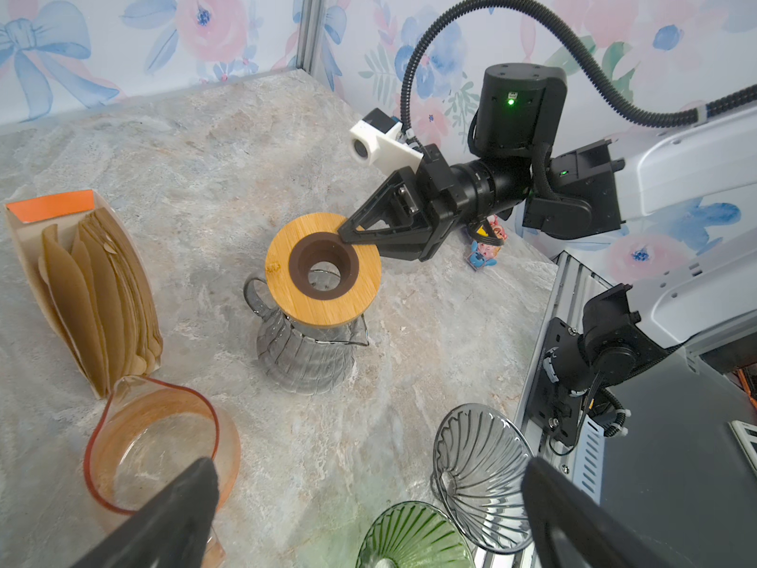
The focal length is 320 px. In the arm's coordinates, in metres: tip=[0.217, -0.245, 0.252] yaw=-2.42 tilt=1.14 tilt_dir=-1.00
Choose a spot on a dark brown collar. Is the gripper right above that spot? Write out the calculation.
Dark brown collar: at (303, 268)
Going straight down, the gripper lands at: (285, 527)
Gap right in the picture ~ -0.022 m (measured parallel to the ground, though from here the point appears right of the landing spot)
Gap up in the picture ~ 0.173 m
Picture right, in the arm's axes = (cos(yaw), sin(yaw)) = (cos(-2.42), sin(-2.42)) = (-0.751, -0.661)
Picture up, in the arm's axes = (-sin(yaw), cos(yaw)) = (0.661, -0.751)
Move = gap right * picture right + gap up * picture up = -0.022 * (-0.751, -0.661) + 0.173 * (0.661, -0.751) = (0.131, -0.115) m
New position = tip + move = (0.217, -0.245) + (0.131, -0.115) = (0.348, -0.360) m
Distance to move = sqrt(0.131**2 + (-0.115)**2) = 0.174 m
Lined up (within 0.02 m)? 0.174 >= 0.02, so no
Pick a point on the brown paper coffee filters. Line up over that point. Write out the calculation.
Brown paper coffee filters: at (93, 295)
Going straight down, the gripper lands at: (285, 527)
Gap right in the picture ~ -0.180 m
Gap up in the picture ~ 0.138 m
Picture right, in the arm's axes = (cos(yaw), sin(yaw)) = (cos(-2.42), sin(-2.42)) = (-0.751, -0.661)
Picture up, in the arm's axes = (-sin(yaw), cos(yaw)) = (0.661, -0.751)
Move = gap right * picture right + gap up * picture up = -0.180 * (-0.751, -0.661) + 0.138 * (0.661, -0.751) = (0.226, 0.015) m
New position = tip + move = (0.217, -0.245) + (0.226, 0.015) = (0.443, -0.230) m
Distance to move = sqrt(0.226**2 + 0.015**2) = 0.226 m
Lined up before the move (within 0.02 m)? 0.226 >= 0.02, so no
